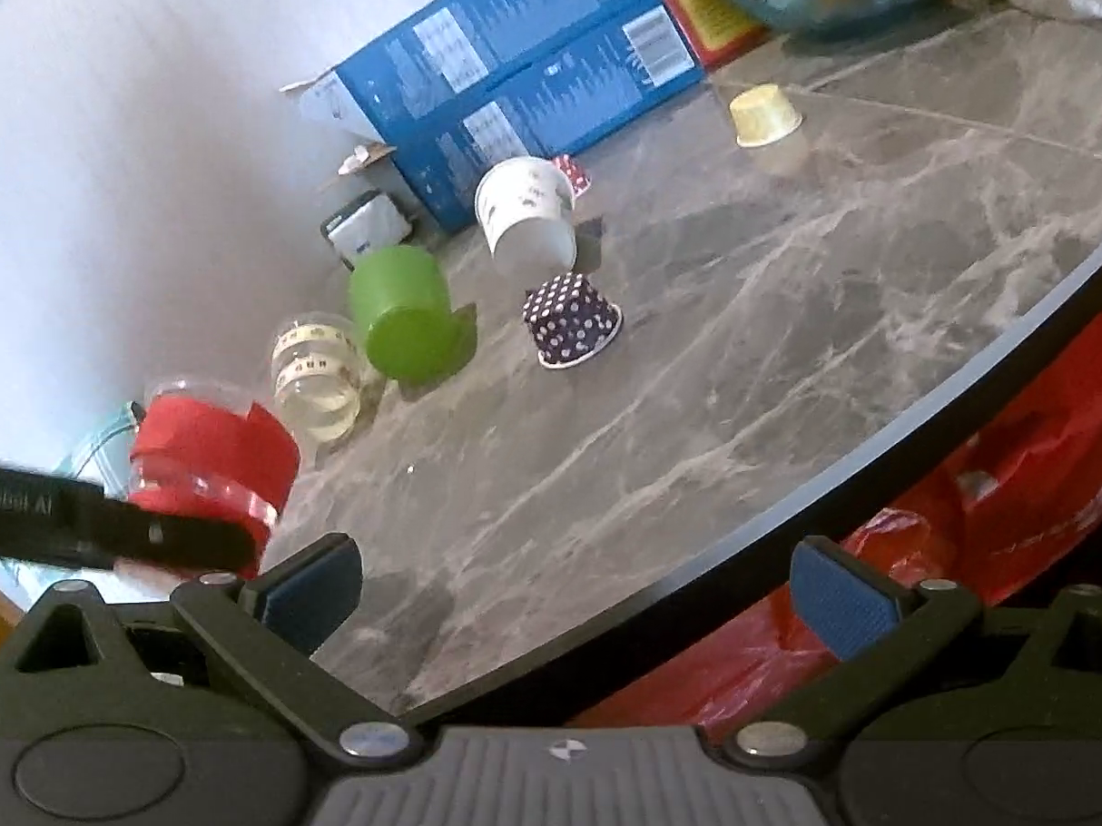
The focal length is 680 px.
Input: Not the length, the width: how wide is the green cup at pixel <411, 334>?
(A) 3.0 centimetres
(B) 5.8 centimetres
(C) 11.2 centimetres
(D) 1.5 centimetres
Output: (B) 5.8 centimetres
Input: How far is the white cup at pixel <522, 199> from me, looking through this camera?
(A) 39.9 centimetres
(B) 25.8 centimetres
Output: (A) 39.9 centimetres
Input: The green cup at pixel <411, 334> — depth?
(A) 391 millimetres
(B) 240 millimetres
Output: (A) 391 millimetres
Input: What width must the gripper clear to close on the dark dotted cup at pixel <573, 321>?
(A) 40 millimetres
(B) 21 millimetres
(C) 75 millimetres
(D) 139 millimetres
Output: (A) 40 millimetres
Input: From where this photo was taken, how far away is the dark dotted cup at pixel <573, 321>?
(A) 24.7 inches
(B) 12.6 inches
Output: (B) 12.6 inches
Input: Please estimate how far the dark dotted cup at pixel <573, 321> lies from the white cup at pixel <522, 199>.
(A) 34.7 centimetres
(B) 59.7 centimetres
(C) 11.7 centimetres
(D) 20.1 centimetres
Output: (C) 11.7 centimetres
